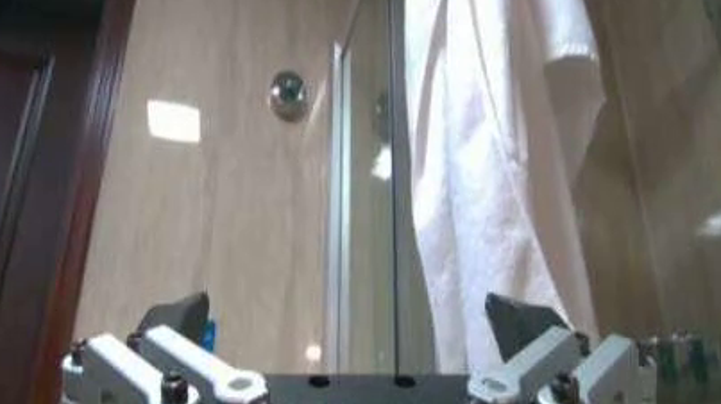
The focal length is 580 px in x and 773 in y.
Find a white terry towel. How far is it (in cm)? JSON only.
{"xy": [501, 59], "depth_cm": 63.2}
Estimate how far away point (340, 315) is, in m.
1.167
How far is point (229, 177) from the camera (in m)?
1.262
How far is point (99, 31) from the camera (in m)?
1.408
